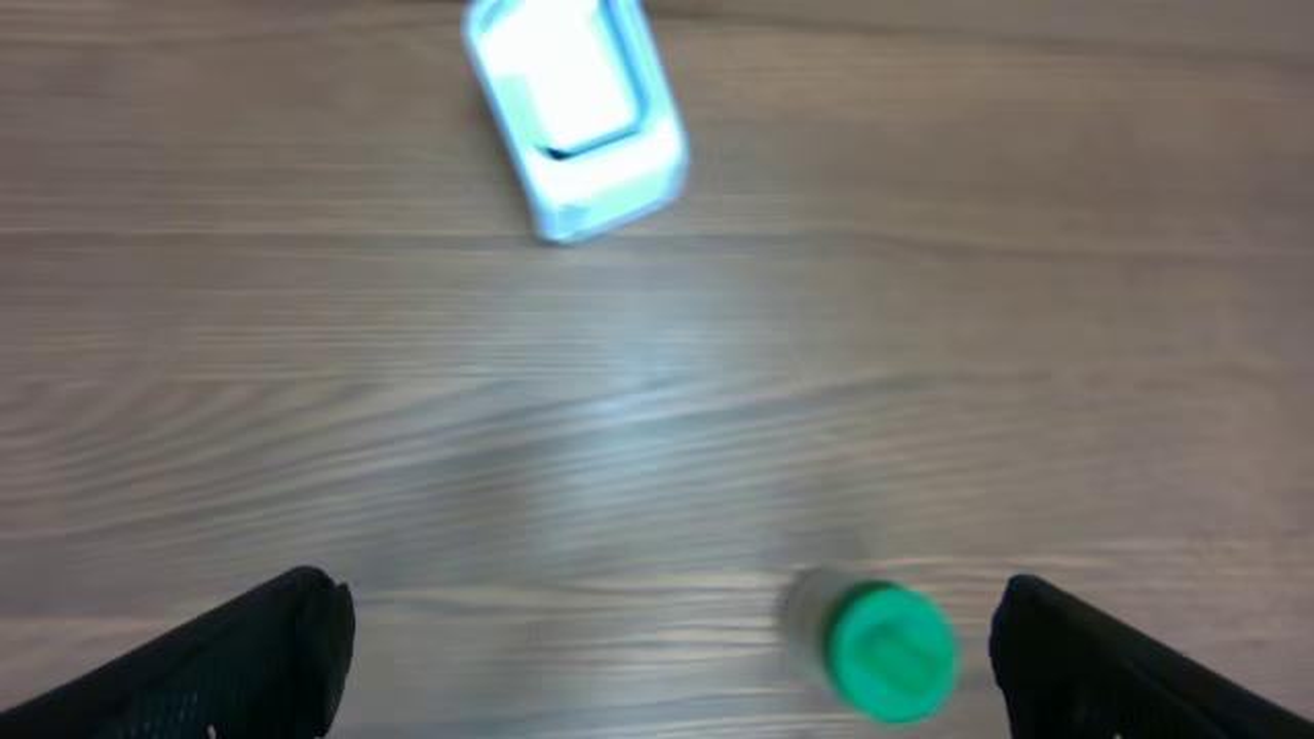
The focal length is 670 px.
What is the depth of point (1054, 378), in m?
0.466
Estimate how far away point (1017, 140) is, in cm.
49.3
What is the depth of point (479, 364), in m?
0.405
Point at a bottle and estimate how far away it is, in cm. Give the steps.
Position in the image: (869, 635)
Edges: (792, 587), (949, 692)
Size in pixels = sqrt((949 - 792)**2 + (692 - 587)**2) = 189 px
Actual size ~ 10.0 cm
Distance = focal length * actual size / size in pixels = 670 * 10.0 / 189 = 35.4 cm
